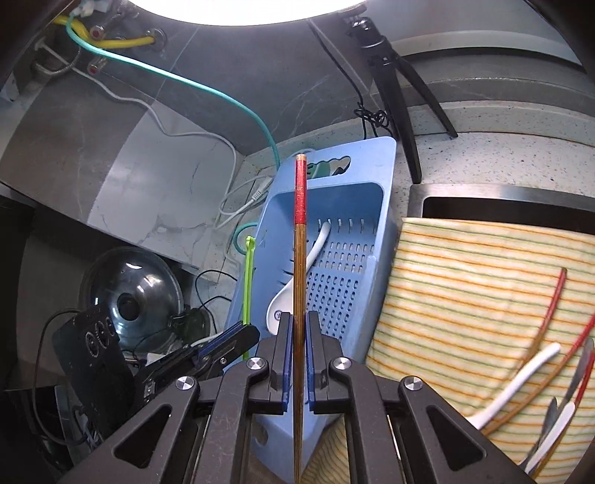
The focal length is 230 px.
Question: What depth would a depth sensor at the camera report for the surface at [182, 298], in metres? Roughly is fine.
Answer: 0.56 m

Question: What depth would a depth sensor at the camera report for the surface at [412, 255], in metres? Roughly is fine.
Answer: 0.20 m

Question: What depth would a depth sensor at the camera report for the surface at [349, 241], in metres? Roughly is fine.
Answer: 0.29 m

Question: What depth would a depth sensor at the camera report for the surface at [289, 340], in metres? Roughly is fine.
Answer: 0.09 m

